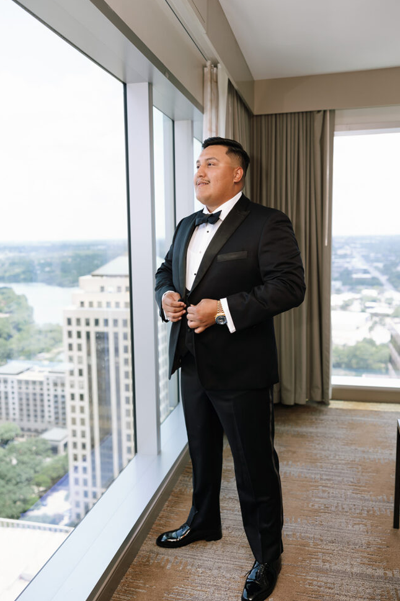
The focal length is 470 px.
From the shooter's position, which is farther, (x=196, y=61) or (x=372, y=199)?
(x=372, y=199)

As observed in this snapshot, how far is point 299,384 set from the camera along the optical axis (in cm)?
389

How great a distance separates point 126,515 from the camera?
2.09 m

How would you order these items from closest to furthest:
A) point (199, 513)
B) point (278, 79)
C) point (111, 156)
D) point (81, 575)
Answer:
point (81, 575), point (199, 513), point (111, 156), point (278, 79)

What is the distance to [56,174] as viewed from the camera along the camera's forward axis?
7.22ft

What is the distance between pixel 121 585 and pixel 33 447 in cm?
71

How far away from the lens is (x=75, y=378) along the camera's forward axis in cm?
245

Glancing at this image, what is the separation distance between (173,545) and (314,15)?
2.88 m

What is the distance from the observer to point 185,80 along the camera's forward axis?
2443 mm

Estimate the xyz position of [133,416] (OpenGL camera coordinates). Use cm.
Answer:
(-37, -64, -262)

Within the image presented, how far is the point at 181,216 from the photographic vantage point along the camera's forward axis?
3210mm

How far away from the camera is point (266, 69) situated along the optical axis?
355 cm

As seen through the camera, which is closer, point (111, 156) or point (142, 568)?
point (142, 568)

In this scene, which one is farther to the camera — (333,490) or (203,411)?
(333,490)

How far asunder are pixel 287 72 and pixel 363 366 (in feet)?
8.20

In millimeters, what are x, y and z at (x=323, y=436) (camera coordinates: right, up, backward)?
(866, -951, -3317)

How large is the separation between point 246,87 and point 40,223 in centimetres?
208

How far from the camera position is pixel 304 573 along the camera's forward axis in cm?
191

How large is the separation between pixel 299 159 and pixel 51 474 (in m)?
2.90

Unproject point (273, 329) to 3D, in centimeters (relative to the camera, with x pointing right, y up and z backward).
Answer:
(30, -12, -190)

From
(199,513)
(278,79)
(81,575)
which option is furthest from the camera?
(278,79)

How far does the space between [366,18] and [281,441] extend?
106 inches

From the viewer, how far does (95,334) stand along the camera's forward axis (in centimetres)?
250
